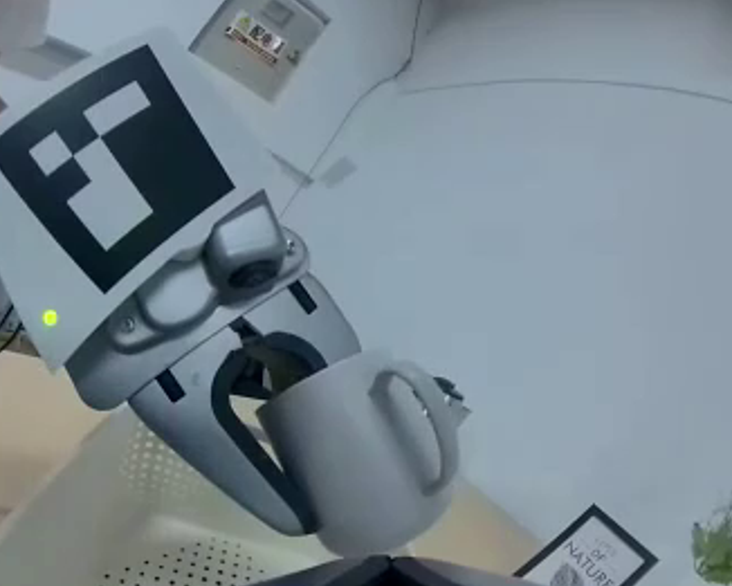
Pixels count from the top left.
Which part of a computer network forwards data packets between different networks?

A router

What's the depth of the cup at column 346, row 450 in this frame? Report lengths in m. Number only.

0.131

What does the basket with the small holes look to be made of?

It looks to be made of plastic.

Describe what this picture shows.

A robot gripper with a black and white square marker on it holds a light-coloured mug above a perforated basket, with a pale wall behind.

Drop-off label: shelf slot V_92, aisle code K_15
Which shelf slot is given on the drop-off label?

V_92

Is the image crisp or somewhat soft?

Somewhat soft

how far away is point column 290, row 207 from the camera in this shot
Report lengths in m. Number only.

2.018

